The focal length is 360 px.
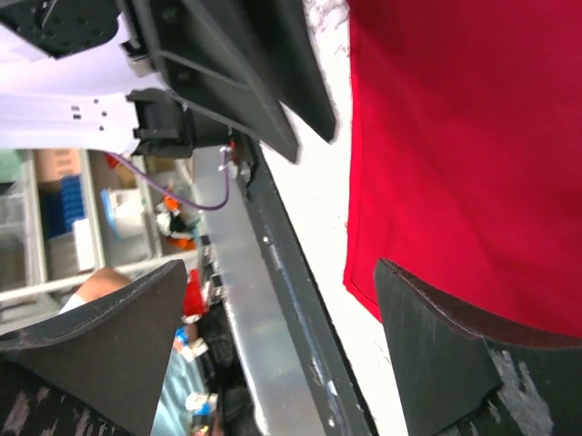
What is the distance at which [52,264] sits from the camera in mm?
2169

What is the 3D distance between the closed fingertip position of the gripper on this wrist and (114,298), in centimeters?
6.6

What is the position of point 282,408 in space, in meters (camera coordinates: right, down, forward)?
(-0.019, 0.327, 0.616)

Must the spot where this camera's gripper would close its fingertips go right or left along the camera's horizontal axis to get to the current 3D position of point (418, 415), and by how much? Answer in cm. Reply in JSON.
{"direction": "right", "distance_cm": 4.1}

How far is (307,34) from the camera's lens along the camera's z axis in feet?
0.484

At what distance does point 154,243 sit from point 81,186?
64.7cm

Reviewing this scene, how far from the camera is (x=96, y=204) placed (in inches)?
88.82

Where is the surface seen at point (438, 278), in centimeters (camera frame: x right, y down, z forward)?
(8.7, 3.5, 21.4)

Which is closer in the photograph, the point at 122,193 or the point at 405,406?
the point at 405,406

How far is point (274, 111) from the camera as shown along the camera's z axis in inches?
5.72

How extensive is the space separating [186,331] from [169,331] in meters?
1.047

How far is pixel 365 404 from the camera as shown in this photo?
34.1cm

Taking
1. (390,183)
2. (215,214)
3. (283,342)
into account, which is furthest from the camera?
(215,214)

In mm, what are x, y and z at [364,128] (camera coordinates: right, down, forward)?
(49, -64, 250)

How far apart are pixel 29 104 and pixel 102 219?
2112 mm

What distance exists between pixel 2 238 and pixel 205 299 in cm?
174.0

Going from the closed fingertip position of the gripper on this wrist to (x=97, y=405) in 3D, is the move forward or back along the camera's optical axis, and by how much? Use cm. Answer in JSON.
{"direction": "back", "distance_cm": 6.7}

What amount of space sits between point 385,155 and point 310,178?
122mm

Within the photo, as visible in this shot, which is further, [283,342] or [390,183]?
[283,342]

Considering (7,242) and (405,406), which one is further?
(7,242)

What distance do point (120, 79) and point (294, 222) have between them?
0.555m

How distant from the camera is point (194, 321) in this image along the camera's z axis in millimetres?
1098

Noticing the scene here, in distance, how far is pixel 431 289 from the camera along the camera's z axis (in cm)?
10.5

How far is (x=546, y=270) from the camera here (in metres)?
0.152

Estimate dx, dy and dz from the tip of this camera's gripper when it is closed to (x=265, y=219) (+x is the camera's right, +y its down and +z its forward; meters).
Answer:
(-0.032, -0.020, 0.341)

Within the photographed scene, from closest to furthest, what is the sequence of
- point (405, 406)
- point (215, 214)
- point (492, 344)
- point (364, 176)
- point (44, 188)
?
point (492, 344)
point (405, 406)
point (364, 176)
point (215, 214)
point (44, 188)

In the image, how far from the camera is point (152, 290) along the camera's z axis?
11.3 cm
